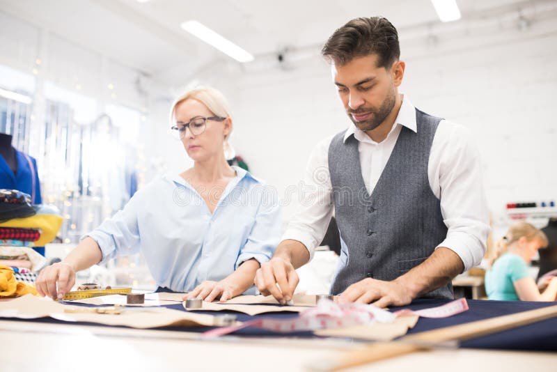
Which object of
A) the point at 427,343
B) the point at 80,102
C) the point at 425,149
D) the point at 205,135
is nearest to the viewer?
the point at 427,343

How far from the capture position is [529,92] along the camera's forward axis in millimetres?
4875

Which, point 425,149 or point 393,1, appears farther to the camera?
point 393,1

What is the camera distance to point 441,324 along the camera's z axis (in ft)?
2.58

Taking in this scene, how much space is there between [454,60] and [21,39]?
14.7ft

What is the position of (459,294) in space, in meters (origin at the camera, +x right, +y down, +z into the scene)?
(1.36, 0.81, 3.67)

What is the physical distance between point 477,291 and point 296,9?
340cm

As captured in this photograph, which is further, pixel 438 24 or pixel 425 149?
pixel 438 24

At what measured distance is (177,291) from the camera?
159 cm

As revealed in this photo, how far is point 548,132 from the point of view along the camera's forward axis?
4.78 meters

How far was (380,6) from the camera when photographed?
5.20 metres

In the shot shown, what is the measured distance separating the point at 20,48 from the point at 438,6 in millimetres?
4044

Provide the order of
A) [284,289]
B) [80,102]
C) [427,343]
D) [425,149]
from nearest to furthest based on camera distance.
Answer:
[427,343], [284,289], [425,149], [80,102]

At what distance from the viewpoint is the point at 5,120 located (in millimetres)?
4688

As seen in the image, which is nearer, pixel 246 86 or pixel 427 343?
pixel 427 343

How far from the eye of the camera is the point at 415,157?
1.47 m

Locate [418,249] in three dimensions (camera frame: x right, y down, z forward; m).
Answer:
(0.41, 0.19, 1.44)

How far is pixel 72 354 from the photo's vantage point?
1.97 feet

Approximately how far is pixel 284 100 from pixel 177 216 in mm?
4658

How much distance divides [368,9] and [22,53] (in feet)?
11.8

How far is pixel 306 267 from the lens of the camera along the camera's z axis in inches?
121

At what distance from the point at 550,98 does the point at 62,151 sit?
5.01 m

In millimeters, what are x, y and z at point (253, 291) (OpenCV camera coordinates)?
(-85, 362, 1673)
